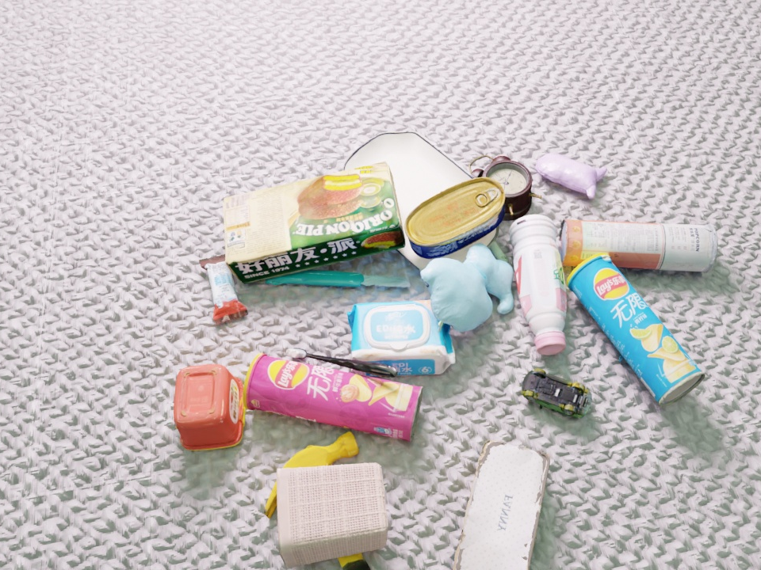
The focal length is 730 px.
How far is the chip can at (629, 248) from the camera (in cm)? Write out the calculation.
Opposite edges: (561, 242), (717, 248)
True span parallel to the image plane: about 22.4 cm
Span in the image = sqrt((717 - 561)^2 + (248 - 242)^2) = 156 px
Depth = focal length * true span / span in the image = 730 * 22.4 / 156 = 104.8 cm
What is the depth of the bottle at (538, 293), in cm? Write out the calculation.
Opposite edges: (530, 214), (552, 355)
True span parallel to the image plane: about 19.8 cm
Span in the image = sqrt((552 - 530)^2 + (355 - 214)^2) = 143 px
Depth = focal length * true span / span in the image = 730 * 19.8 / 143 = 101.1 cm
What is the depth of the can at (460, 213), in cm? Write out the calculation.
Opposite edges: (409, 242), (504, 194)
True span parallel to the image plane: about 14.8 cm
Span in the image = sqrt((504 - 409)^2 + (242 - 194)^2) = 106 px
Depth = focal length * true span / span in the image = 730 * 14.8 / 106 = 101.9 cm
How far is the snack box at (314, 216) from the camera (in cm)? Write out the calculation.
Opposite edges: (224, 243), (396, 204)
True span parallel to the image plane: about 24.5 cm
Span in the image = sqrt((396 - 224)^2 + (243 - 204)^2) = 176 px
Depth = focal length * true span / span in the image = 730 * 24.5 / 176 = 101.6 cm
